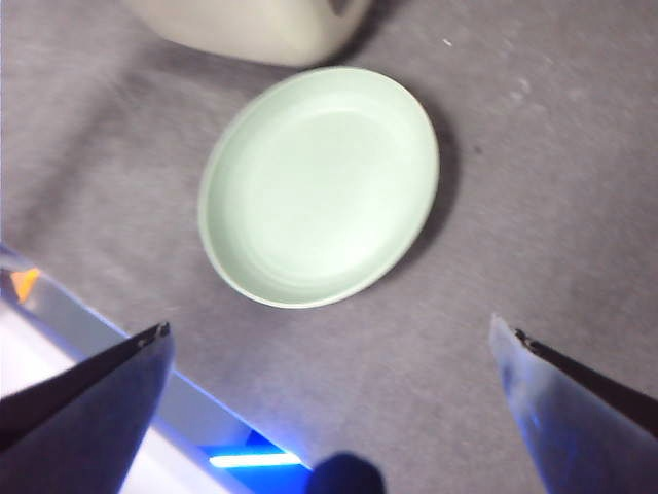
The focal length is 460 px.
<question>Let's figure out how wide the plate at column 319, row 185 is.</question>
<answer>19.9 centimetres</answer>
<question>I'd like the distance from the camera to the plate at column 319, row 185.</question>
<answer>38.0 centimetres</answer>
